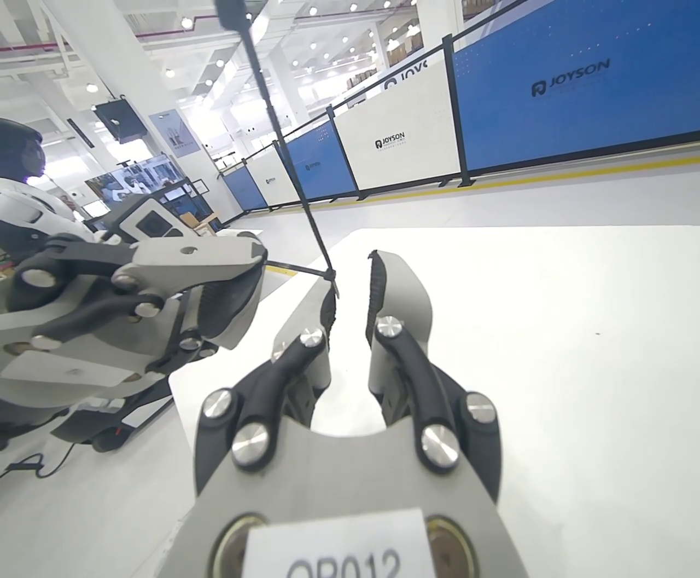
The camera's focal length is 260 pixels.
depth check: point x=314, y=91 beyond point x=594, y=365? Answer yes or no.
Yes.
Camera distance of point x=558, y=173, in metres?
1.87
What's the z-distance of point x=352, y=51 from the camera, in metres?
5.10
